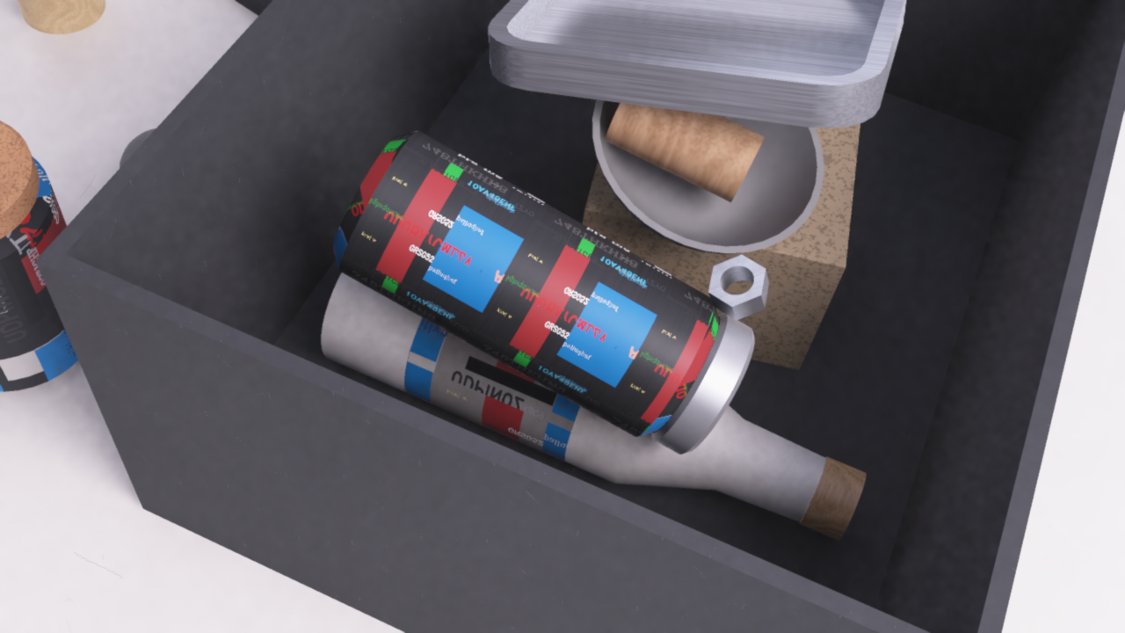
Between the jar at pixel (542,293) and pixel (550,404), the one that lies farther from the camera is pixel (550,404).
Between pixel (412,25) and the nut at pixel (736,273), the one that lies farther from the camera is pixel (412,25).
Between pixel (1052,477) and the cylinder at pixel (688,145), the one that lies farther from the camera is pixel (1052,477).
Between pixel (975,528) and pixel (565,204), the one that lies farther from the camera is pixel (565,204).
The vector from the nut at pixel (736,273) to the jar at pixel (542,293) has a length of 2.9 inches.
